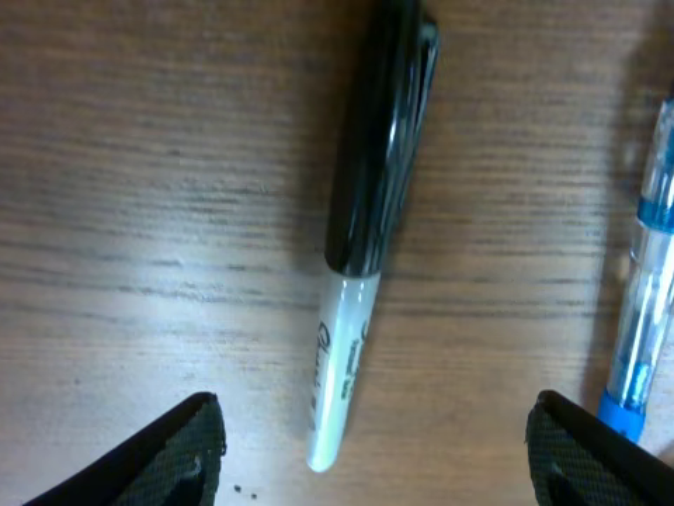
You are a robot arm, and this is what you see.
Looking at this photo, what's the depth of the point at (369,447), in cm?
15.1 centimetres
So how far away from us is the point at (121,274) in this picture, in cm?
11.6 centimetres
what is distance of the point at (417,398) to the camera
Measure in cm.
13.3 centimetres
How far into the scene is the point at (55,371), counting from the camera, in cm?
14.2 centimetres
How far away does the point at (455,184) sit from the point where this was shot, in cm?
9.1 centimetres
